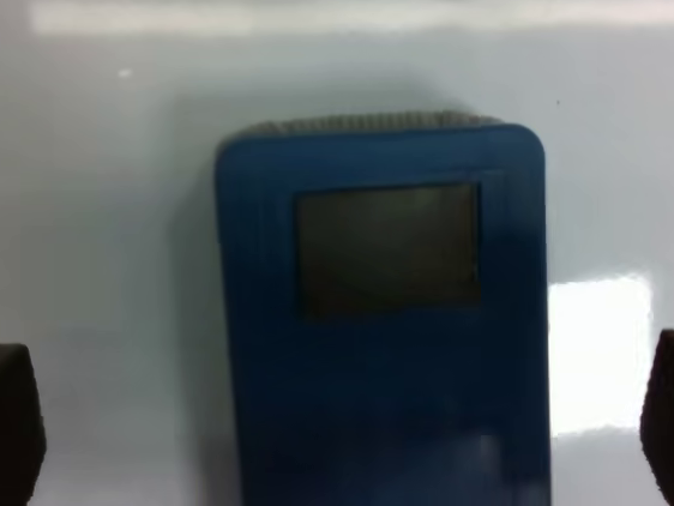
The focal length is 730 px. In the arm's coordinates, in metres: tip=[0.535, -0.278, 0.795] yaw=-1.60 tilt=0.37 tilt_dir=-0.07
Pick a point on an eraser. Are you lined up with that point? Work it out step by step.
Eraser: at (381, 320)
Spot straight below the gripper: (344, 403)
Gap right in the picture ~ 0.006 m
Gap up in the picture ~ 0.014 m
Picture right, in the arm's axes = (cos(yaw), sin(yaw)) = (cos(-1.60), sin(-1.60)) = (-0.029, -1.000)
Picture up, in the arm's axes = (-sin(yaw), cos(yaw)) = (1.000, -0.029)
Move = gap right * picture right + gap up * picture up = 0.006 * (-0.029, -1.000) + 0.014 * (1.000, -0.029) = (0.014, -0.006) m
Target = tip + move = (0.535, -0.278) + (0.014, -0.006) = (0.549, -0.284) m
Distance to move = sqrt(0.014**2 + (-0.006)**2) = 0.015 m
Lined up (within 0.02 m)? 0.015 < 0.02, so yes
